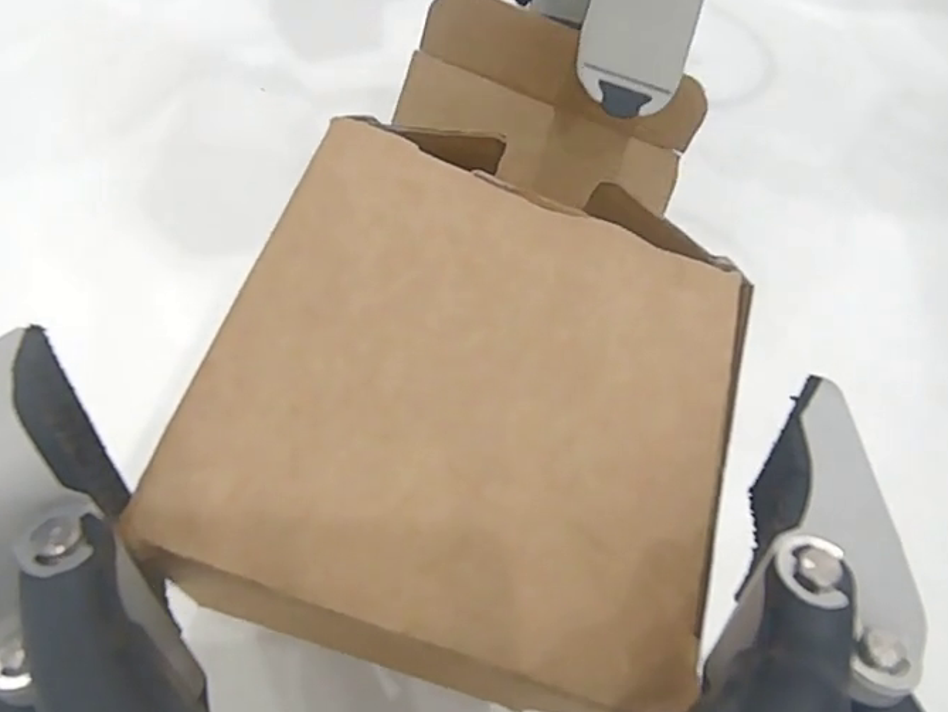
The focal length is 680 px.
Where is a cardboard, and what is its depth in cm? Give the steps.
Pixel: (445, 444)
Edges: (221, 327), (716, 496)
Apparent size = √((716 − 221)² + (496 − 327)²) = 523 px
True size ≈ 7.8 cm
Distance = focal length × true size ÷ apparent size = 680 × 7.8 ÷ 523 = 10.1 cm
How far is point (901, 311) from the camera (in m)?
0.245
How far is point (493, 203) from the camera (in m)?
0.119
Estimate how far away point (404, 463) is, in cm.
9.3
